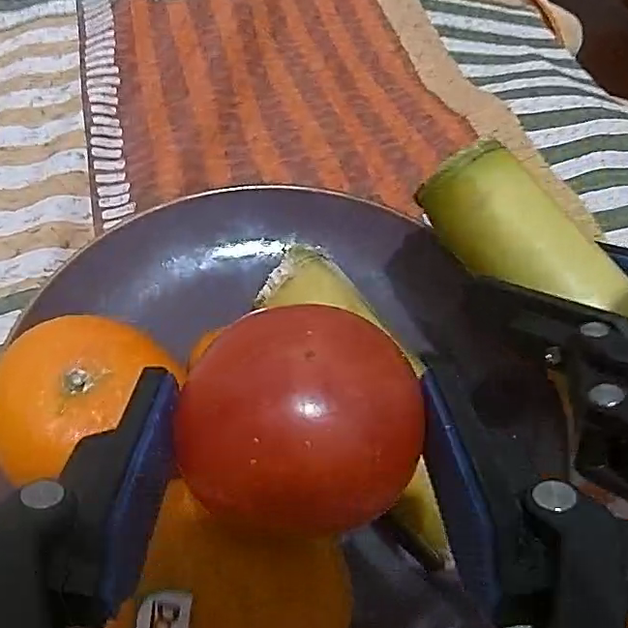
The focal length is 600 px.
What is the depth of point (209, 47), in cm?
29.9
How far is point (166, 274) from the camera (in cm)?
21.6
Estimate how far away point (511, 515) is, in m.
0.074
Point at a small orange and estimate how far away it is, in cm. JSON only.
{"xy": [60, 384], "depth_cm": 14.8}
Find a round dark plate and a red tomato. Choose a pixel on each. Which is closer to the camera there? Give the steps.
Round dark plate: at (179, 271), depth ≈ 21.8 cm
Red tomato: at (302, 410), depth ≈ 9.7 cm
Compare the depths: 9.7 < 21.8
Answer: red tomato
